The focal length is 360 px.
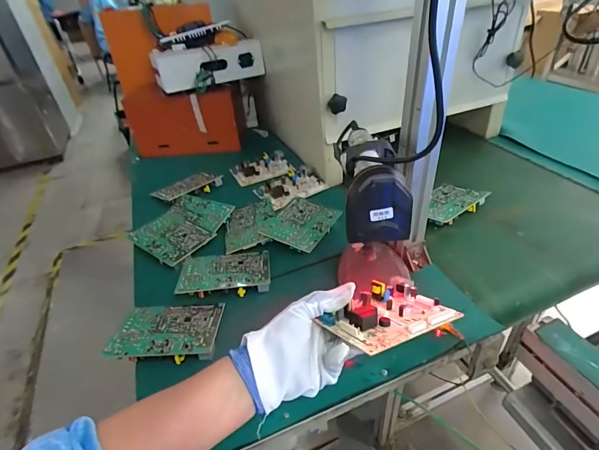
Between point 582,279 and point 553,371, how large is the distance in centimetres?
19.4

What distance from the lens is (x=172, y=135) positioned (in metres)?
0.96

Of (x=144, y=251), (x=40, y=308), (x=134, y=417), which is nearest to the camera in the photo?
(x=134, y=417)

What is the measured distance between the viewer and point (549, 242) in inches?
23.47

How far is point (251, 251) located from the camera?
61.1 cm

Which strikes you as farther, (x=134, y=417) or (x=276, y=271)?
(x=276, y=271)

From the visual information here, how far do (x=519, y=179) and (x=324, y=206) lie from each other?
0.40 meters

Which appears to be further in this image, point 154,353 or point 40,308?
point 40,308

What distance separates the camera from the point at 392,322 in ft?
1.22

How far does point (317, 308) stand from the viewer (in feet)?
1.20

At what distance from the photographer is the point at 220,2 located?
3.252 feet

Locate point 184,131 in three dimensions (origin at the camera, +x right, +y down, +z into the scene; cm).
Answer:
(-30.6, -24.7, 95.7)

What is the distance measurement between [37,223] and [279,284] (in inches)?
81.35

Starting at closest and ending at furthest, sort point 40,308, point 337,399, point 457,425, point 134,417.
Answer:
point 134,417, point 337,399, point 457,425, point 40,308

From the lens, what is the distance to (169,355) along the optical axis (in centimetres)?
44.7

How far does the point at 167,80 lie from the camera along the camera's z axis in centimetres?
86.2

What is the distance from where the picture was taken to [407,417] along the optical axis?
988 mm

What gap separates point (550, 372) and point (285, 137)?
769 mm

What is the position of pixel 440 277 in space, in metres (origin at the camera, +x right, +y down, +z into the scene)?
(0.209, 0.078, 0.534)

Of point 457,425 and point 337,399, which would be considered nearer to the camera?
point 337,399

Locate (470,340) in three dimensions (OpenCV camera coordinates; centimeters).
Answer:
(21.2, 14.3, 44.6)

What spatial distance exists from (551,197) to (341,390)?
555mm

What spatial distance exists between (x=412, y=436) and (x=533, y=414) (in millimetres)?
646
